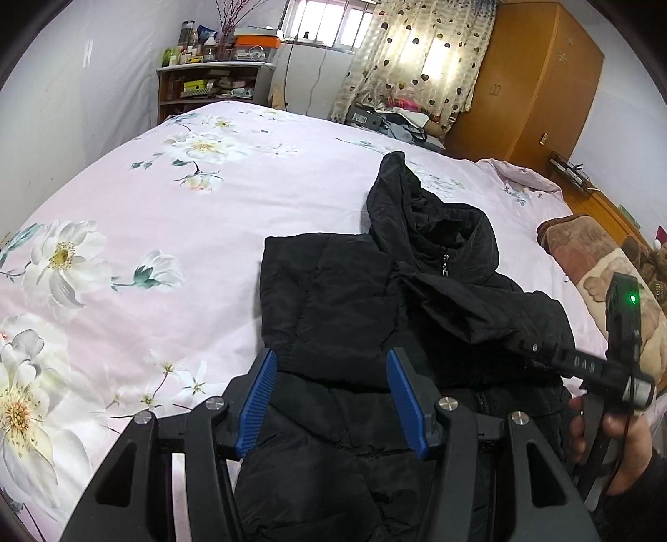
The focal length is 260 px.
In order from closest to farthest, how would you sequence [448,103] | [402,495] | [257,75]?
[402,495]
[257,75]
[448,103]

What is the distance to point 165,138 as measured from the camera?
0.41m

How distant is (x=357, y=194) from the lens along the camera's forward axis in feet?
1.59

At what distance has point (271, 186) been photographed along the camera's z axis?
16.34 inches

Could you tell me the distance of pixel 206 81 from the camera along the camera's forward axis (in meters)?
1.06

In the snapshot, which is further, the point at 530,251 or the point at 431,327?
the point at 530,251

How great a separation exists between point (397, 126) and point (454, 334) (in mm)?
1585

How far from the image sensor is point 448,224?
0.36m

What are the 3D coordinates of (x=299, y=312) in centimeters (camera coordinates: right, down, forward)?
(-2.4, 2.2, 21.5)

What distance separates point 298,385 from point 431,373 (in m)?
0.12

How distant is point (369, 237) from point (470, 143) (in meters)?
1.61

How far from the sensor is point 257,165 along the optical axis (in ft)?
1.50

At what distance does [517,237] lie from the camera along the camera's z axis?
0.63 m

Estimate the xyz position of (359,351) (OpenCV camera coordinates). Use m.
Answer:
(0.026, 0.054, 0.209)

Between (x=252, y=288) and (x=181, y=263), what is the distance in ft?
0.30

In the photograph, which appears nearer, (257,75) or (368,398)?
(368,398)

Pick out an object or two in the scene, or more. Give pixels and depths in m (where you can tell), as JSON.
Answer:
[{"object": "curtained window", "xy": [417, 54]}, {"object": "cluttered shelf", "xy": [209, 84], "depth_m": 1.070}, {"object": "pale pink floral cover", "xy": [138, 234], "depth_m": 0.251}, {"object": "wooden wardrobe", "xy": [538, 79]}, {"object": "black hooded puffer jacket", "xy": [334, 317], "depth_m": 0.219}]

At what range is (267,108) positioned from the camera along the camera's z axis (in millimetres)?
884
